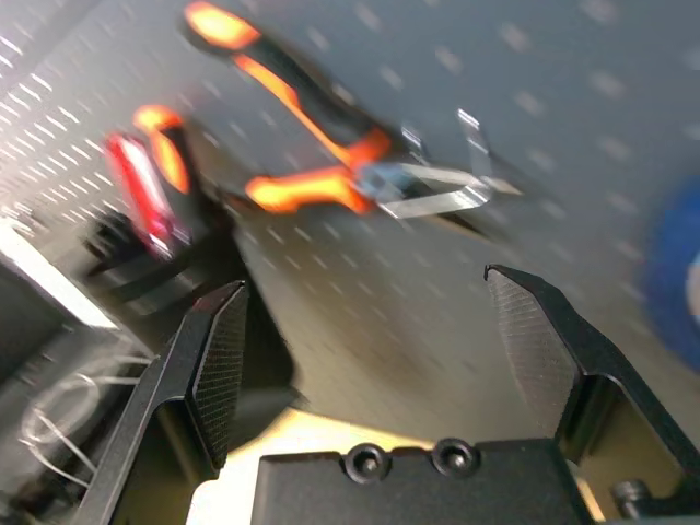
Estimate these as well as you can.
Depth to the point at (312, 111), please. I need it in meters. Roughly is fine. 0.20 meters
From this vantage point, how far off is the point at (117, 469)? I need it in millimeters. 69 millimeters
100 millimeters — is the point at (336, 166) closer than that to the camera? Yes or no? no
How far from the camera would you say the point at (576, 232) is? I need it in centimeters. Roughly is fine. 20 centimeters
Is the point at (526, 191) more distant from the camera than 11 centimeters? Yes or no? yes
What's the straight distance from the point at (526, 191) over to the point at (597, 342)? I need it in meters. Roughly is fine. 0.13 meters
